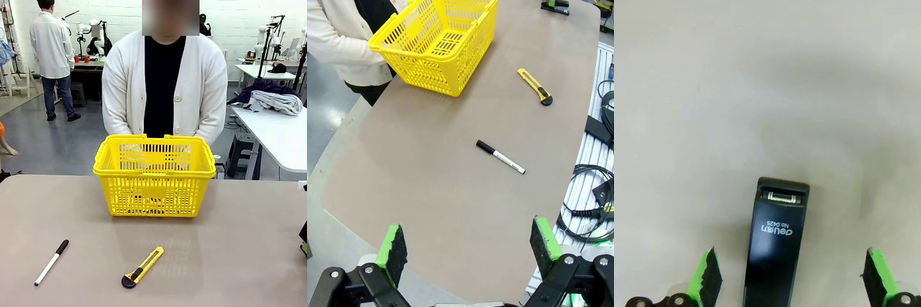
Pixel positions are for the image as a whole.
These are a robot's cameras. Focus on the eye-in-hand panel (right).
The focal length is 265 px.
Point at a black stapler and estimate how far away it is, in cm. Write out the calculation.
Position in the image: (773, 262)
Opposite edges: (747, 258), (796, 265)
Size in the image = sqrt((796 - 747)^2 + (265 - 258)^2) = 49 px
Actual size: about 2.7 cm
Distance = focal length * actual size / size in the image = 265 * 2.7 / 49 = 14.6 cm
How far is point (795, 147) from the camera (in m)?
0.16
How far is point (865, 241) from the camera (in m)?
0.18
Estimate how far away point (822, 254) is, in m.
0.18
